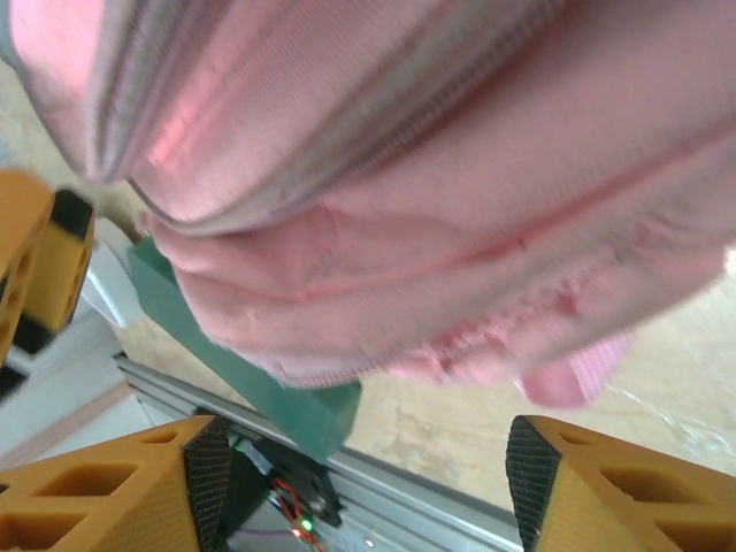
Give the 3D distance separating the spot at pixel column 201, row 369 and the spot at pixel column 582, row 58. Answer in inches. Just the number.
16.4
Camera distance of the spot at pixel column 170, row 294? Answer in inches. Just the number.
12.2
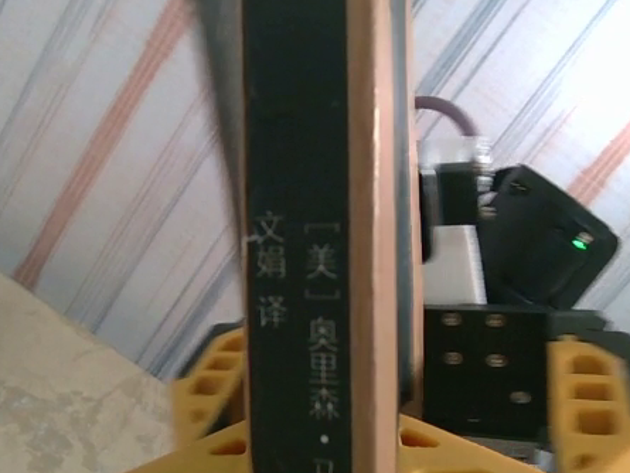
Give the 3D distance separating the spot at pixel column 363, row 436 and the spot at pixel column 561, row 323. Answer in inches. Just the number.
6.3
Camera distance of the spot at pixel column 201, row 257? Answer in inches. Just the number.
29.0
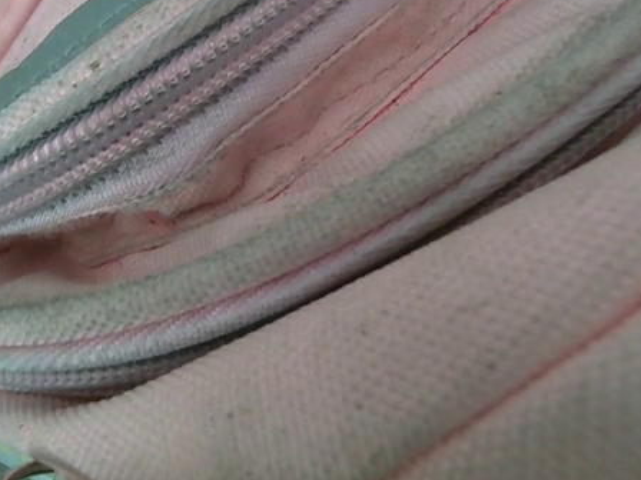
Give the 3D distance separating the spot at pixel column 178, row 316 and the spot at pixel column 397, row 439. Answer in inches. Just the number.
1.6
Camera distance of the spot at pixel column 7, row 0? Answer in inches. Just the number.
6.8
